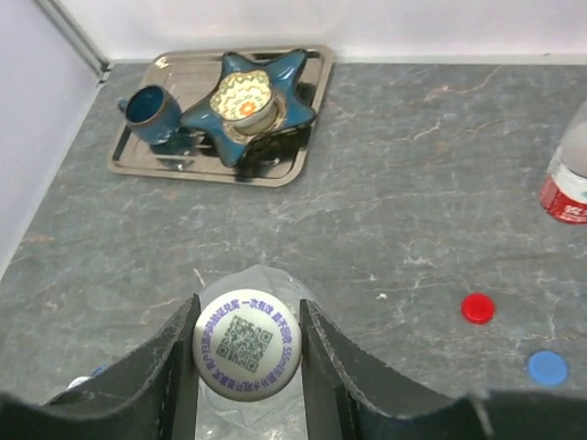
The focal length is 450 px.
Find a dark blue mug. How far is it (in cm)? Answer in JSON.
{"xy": [152, 112], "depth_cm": 72.6}
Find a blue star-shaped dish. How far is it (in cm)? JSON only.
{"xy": [284, 72], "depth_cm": 65.9}
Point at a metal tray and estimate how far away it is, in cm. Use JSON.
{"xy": [187, 74], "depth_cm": 78.3}
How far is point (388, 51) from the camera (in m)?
0.66
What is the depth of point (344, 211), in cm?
57.7
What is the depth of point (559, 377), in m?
0.42
